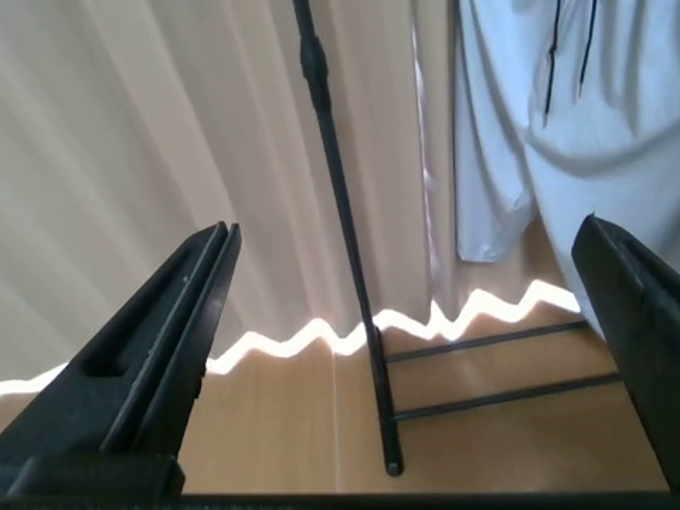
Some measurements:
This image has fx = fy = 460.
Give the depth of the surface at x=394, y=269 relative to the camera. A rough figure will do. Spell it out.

One thousand sixty-four millimetres.

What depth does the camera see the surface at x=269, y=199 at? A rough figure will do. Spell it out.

Nine hundred forty-one millimetres.

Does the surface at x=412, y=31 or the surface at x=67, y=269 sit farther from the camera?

The surface at x=67, y=269.

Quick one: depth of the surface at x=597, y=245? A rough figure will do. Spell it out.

One hundred forty millimetres.

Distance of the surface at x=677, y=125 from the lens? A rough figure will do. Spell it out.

Five hundred six millimetres.

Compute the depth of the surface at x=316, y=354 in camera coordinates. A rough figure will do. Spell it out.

One thousand two hundred four millimetres.

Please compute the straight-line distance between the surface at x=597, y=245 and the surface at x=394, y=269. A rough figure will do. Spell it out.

Nine hundred twenty-six millimetres.

